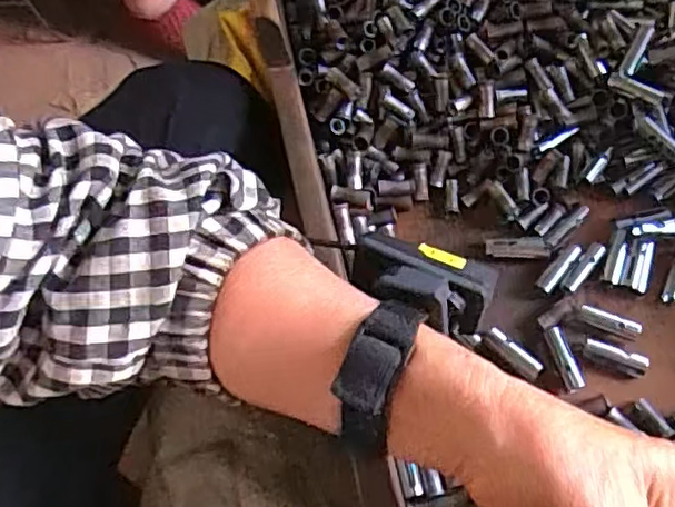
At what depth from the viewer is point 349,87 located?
434 millimetres

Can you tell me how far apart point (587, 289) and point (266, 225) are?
202 millimetres

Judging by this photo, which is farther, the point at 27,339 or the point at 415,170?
the point at 415,170

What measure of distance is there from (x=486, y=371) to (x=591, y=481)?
0.057 meters

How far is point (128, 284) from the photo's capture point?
1.002 feet

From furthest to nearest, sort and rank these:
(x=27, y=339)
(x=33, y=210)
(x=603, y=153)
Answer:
(x=603, y=153) → (x=27, y=339) → (x=33, y=210)

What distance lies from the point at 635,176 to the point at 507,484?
24.0 cm

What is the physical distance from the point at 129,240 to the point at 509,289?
223mm

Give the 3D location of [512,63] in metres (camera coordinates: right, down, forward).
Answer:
(0.118, -0.128, 0.424)

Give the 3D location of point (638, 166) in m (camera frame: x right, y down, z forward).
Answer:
(0.199, -0.057, 0.408)

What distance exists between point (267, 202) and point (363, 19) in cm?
18.1

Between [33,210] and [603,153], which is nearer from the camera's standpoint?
[33,210]

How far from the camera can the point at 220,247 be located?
12.50 inches

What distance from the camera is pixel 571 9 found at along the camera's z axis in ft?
1.388

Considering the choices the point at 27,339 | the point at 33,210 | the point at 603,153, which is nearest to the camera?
the point at 33,210

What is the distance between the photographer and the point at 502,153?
1.367ft

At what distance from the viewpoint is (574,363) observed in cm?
38.0

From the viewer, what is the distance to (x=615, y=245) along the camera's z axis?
398 mm

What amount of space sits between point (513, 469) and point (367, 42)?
0.955ft

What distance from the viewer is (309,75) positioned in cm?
45.1

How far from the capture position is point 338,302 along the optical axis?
1.009 feet

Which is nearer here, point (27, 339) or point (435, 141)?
point (27, 339)

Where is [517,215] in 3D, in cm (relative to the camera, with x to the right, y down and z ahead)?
(11.7, -2.5, 41.6)
